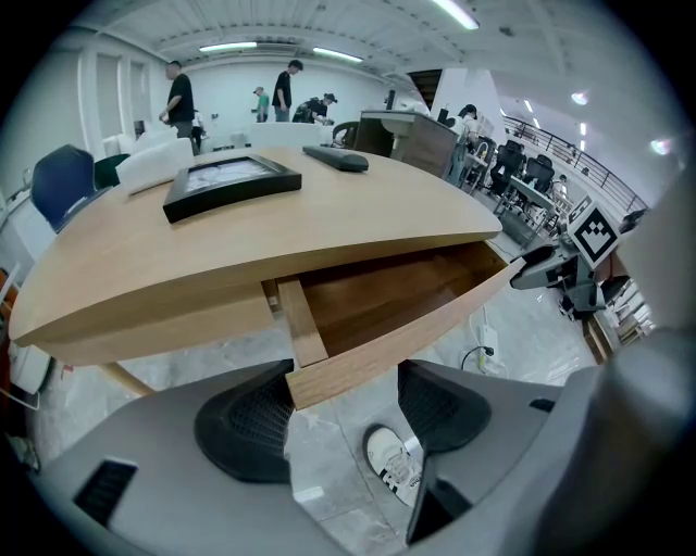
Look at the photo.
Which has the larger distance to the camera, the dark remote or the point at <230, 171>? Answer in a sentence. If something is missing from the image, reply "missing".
The dark remote lies farther out.
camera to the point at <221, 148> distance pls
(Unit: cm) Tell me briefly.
Depth: 317.7 cm.
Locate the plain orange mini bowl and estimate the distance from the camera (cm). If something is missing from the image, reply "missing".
missing
